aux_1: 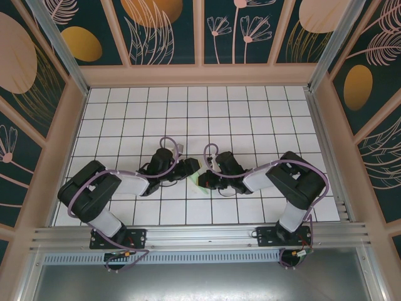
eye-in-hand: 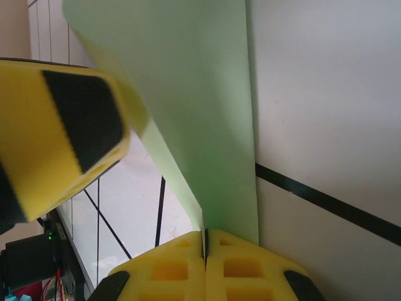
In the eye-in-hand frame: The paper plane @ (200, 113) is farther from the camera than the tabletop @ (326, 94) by 1.3 inches.
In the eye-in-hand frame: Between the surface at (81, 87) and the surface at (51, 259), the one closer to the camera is the surface at (81, 87).
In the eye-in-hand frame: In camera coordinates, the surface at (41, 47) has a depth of 14.8 inches.
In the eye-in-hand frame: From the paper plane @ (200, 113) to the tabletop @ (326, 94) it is 1.8 inches.
